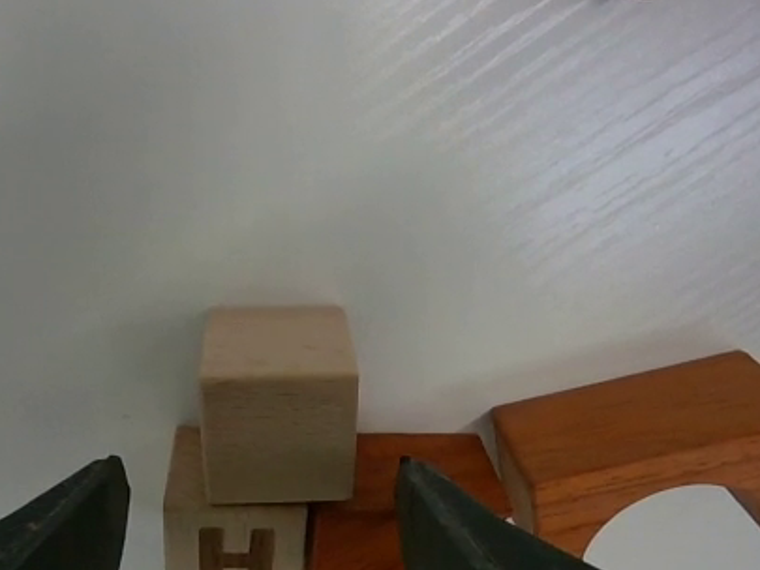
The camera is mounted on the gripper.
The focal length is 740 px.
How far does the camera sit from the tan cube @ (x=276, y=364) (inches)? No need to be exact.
5

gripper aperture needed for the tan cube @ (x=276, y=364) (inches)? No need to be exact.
1

